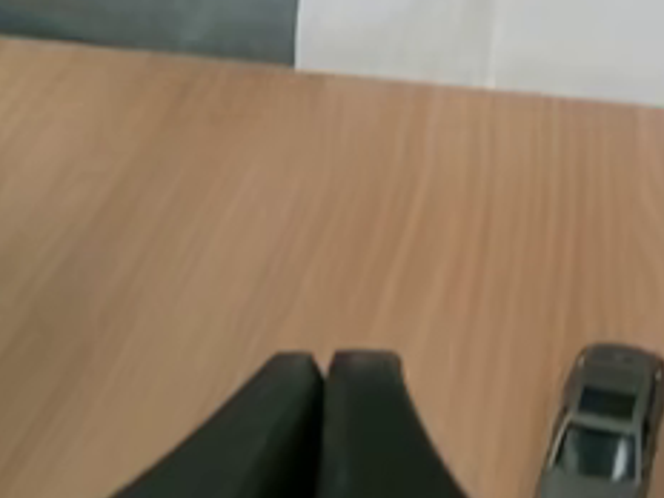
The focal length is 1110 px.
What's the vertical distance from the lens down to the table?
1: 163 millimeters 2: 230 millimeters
2
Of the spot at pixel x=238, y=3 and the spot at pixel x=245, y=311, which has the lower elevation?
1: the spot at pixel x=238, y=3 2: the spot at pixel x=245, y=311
2
